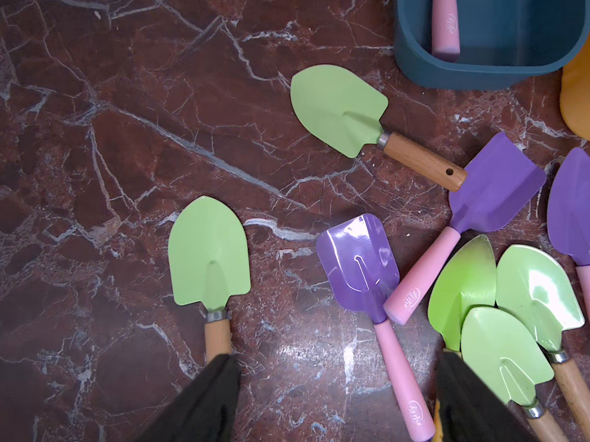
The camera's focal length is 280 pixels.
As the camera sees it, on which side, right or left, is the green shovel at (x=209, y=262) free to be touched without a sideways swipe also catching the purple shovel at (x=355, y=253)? left
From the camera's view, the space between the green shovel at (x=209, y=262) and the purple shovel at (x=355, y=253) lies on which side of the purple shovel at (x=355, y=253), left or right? left
